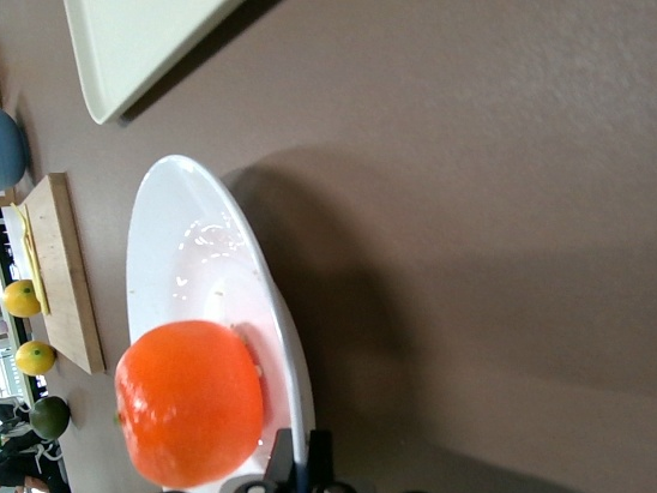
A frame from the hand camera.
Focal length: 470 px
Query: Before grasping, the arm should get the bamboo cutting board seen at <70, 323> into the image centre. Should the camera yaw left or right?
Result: left
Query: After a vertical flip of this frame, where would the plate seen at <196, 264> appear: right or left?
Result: left
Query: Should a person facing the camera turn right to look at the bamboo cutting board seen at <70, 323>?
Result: yes
